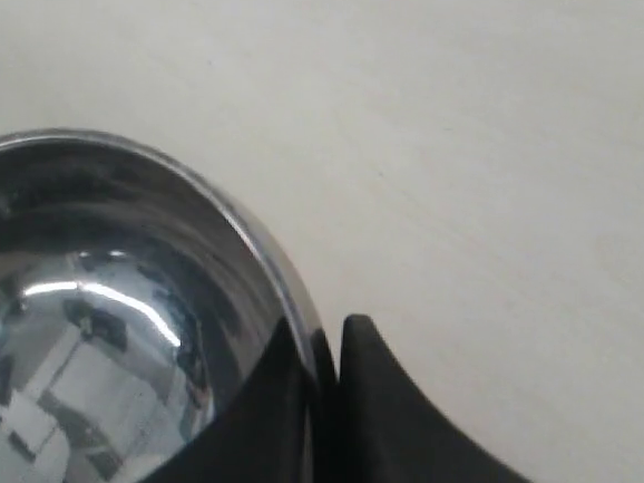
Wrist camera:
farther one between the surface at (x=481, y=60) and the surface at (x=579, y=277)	the surface at (x=481, y=60)
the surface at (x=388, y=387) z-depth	8.8 cm
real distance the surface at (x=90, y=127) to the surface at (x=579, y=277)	19.8 cm
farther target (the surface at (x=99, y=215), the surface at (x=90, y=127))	the surface at (x=90, y=127)
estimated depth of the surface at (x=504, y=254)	16.5 cm
